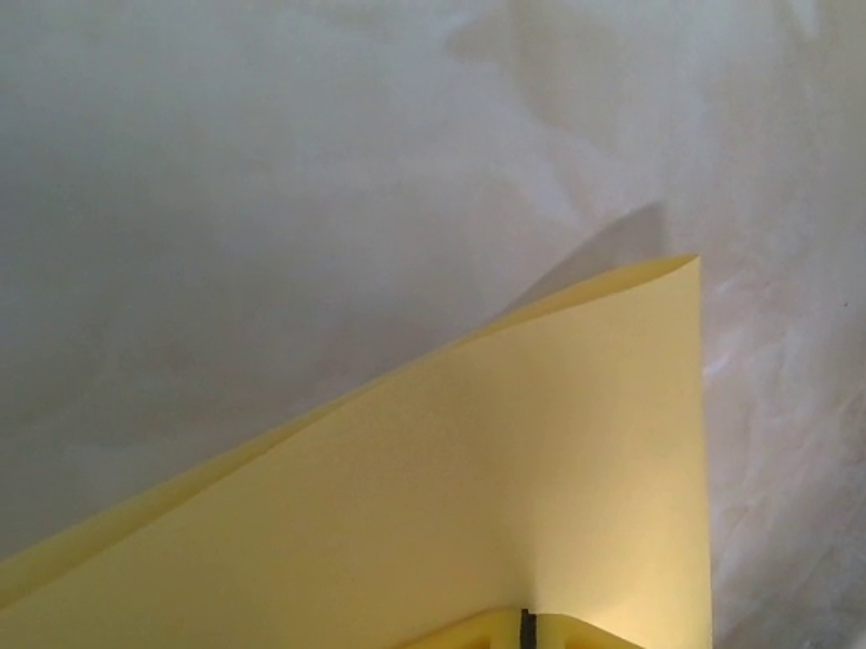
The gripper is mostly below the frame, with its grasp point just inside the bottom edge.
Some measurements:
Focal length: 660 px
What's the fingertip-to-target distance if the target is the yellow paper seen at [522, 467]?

The gap is 28 mm.

